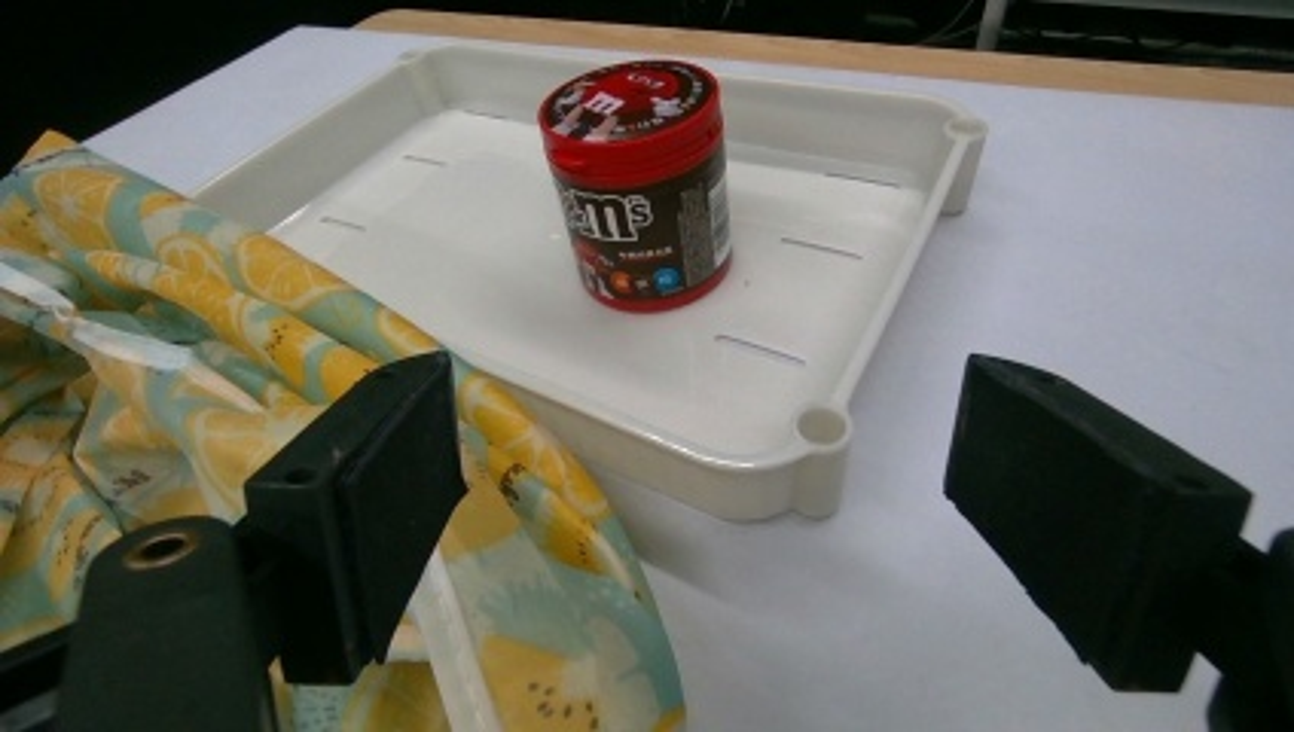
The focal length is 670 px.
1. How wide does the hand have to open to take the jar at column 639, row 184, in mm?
59 millimetres
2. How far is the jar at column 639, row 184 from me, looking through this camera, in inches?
9 inches
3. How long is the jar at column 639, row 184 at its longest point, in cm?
9 centimetres
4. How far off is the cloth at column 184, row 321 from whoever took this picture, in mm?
214 millimetres
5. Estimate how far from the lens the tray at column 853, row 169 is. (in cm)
31 centimetres
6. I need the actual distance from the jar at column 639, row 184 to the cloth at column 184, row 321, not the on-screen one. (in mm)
155 millimetres
